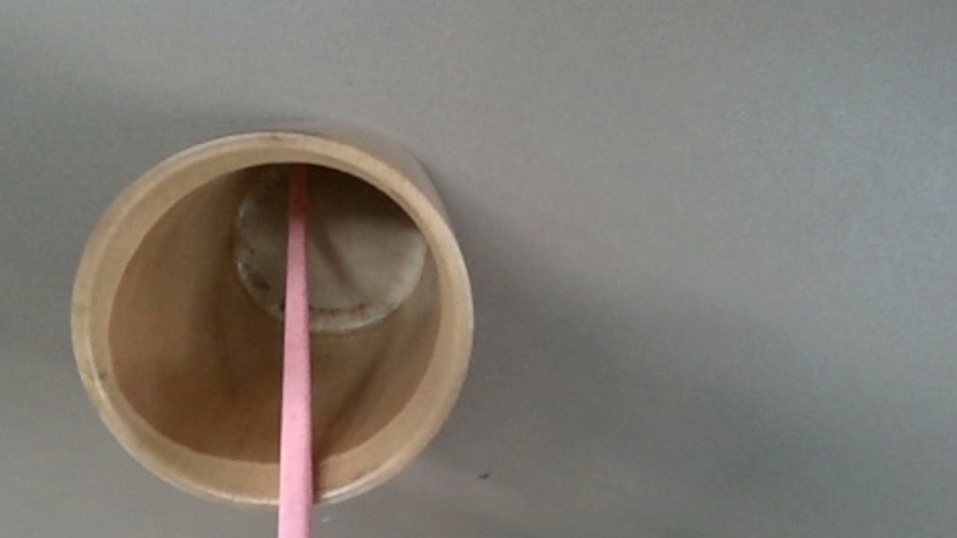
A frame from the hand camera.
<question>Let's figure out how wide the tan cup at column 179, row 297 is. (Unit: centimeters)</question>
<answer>Maybe 8.2 cm.</answer>
